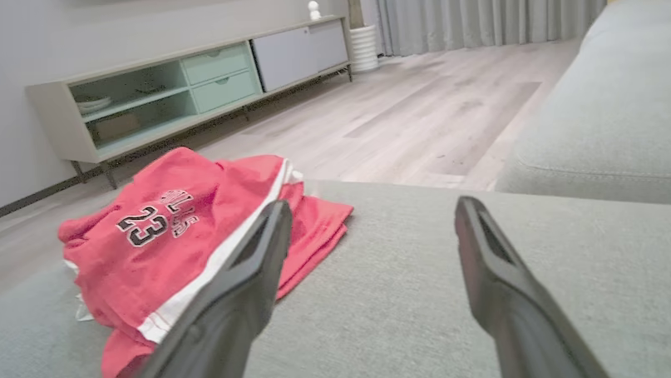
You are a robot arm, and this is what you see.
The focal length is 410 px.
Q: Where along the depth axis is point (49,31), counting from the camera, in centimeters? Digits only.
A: 192.3
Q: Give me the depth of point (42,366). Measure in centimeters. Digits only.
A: 32.7
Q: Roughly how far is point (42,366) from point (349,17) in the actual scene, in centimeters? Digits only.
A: 345.0
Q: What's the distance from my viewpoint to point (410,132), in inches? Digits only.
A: 70.8
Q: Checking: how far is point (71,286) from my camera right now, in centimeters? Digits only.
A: 43.1
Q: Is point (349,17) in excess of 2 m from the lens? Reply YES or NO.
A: YES.
